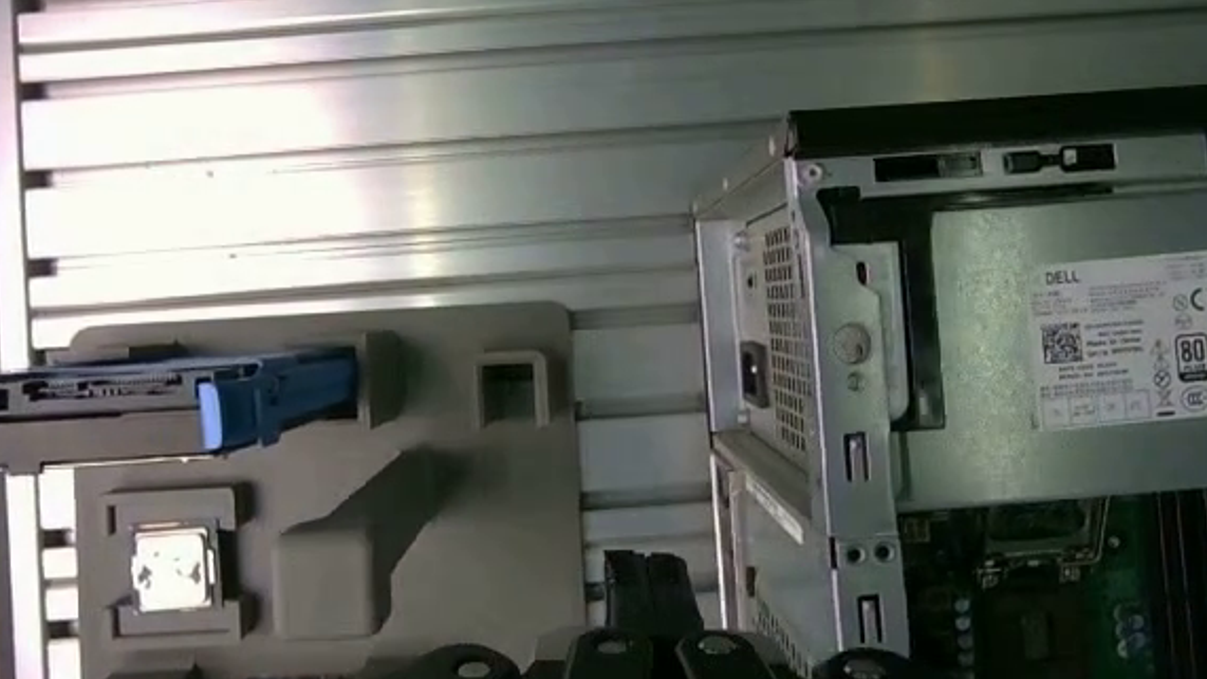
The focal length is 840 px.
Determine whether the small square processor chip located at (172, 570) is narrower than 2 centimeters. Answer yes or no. no
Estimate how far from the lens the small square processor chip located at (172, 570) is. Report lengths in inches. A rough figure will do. approx. 14 inches
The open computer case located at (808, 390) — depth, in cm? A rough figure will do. approx. 21 centimeters
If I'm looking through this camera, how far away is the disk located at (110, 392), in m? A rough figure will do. approx. 0.21 meters
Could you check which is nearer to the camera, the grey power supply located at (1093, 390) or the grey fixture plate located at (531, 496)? the grey power supply
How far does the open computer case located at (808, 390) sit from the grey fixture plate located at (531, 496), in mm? approx. 188 millimeters
